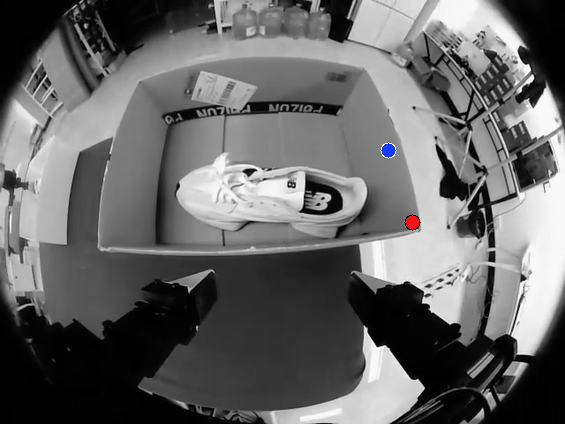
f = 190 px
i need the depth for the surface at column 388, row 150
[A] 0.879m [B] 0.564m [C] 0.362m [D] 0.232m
[D] 0.232m

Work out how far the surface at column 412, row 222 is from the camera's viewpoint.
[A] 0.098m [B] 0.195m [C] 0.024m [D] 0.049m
[B] 0.195m

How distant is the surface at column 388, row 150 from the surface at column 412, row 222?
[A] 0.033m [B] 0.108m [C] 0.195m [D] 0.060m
[B] 0.108m

